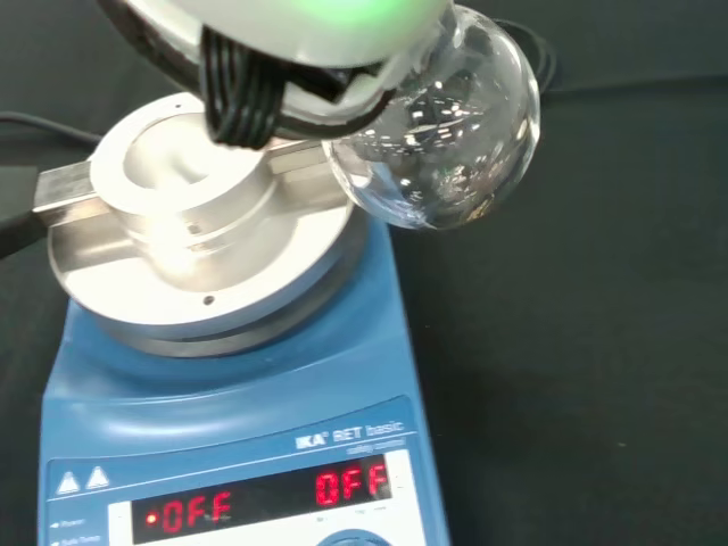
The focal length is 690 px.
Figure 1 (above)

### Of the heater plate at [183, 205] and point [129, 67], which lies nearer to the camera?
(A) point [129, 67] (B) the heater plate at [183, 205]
(B)

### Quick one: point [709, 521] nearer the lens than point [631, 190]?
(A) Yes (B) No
(A)

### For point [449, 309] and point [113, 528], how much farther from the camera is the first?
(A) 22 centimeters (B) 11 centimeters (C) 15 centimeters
(B)

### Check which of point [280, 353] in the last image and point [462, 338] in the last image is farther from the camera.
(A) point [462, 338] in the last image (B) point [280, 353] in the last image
(A)

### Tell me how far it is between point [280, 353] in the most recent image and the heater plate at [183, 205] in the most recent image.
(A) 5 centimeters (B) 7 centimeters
(B)

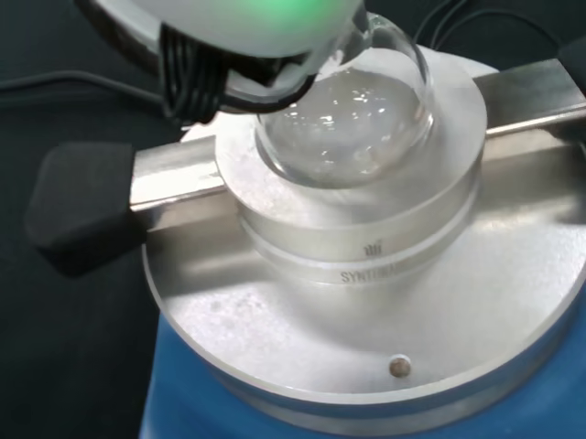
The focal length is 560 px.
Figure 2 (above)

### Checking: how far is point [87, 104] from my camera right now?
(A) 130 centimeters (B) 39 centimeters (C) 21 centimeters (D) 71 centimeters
(B)

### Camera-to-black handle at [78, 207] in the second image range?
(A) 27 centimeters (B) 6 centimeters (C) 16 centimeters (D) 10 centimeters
(C)

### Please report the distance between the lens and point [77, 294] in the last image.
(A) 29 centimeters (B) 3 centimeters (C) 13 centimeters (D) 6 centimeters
(A)

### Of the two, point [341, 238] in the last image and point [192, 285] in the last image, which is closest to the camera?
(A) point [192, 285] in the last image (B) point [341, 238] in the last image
(B)

